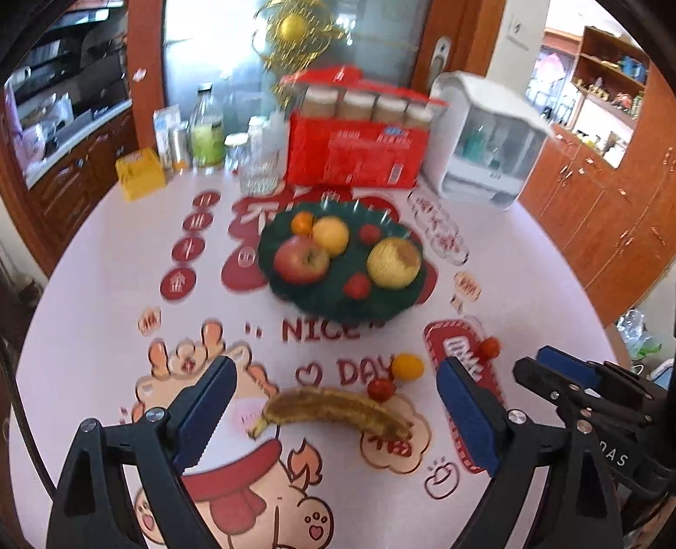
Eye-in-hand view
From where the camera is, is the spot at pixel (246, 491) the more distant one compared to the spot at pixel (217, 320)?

no

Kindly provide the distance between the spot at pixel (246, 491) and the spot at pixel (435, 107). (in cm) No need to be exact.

67 centimetres

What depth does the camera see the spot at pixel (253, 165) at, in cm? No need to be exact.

45 centimetres

